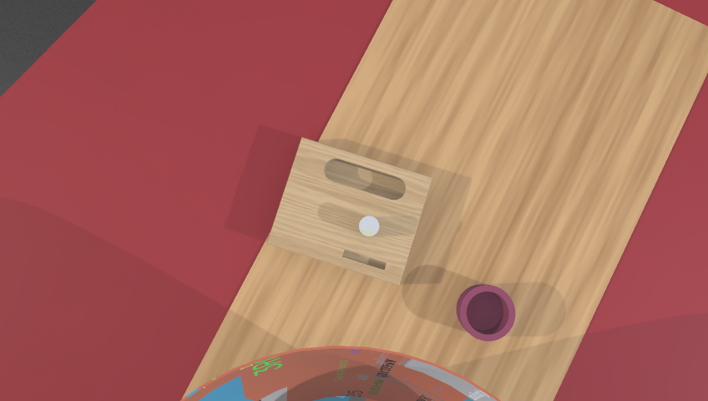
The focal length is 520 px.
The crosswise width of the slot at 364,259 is 0.5 centimeters.
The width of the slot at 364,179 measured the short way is 1.5 centimeters.
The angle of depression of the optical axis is 85 degrees.
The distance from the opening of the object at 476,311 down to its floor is 1.3 centimeters.
